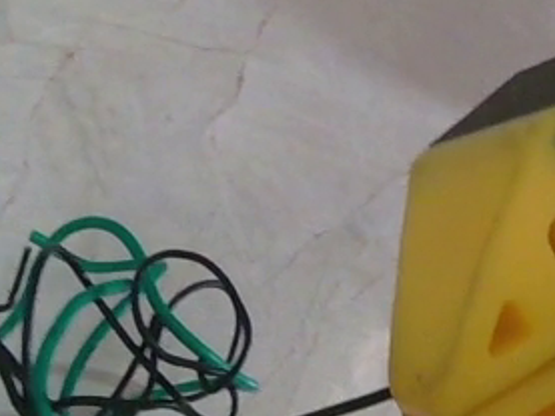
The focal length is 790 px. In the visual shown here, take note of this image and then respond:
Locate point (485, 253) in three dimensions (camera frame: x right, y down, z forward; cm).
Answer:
(2.4, 0.5, 8.7)

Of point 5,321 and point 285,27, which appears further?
point 285,27

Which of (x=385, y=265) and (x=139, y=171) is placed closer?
(x=139, y=171)

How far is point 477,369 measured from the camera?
8.8cm

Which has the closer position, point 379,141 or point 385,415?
point 385,415

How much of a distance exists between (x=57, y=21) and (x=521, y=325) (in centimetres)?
18.8

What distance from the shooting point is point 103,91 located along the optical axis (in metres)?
0.24

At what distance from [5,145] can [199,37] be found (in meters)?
0.07

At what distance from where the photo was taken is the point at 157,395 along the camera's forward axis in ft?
0.74

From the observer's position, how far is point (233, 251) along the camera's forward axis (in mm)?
245

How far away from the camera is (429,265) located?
0.10 metres

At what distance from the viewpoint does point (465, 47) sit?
1.009ft

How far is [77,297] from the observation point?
22.3 centimetres

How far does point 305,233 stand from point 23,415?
0.323 ft

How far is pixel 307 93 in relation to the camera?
0.27 m

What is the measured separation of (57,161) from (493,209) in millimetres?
165

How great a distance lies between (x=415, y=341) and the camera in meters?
0.10

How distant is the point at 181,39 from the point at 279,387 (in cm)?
11.3

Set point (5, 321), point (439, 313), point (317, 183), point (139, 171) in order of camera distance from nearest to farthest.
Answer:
point (439, 313) → point (5, 321) → point (139, 171) → point (317, 183)

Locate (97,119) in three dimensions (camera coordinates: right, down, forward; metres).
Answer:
(-0.052, -0.026, 0.236)

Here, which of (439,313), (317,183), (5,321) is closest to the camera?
(439,313)

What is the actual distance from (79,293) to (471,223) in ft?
0.50

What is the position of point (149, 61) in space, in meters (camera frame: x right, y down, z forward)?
(-0.039, -0.046, 0.247)
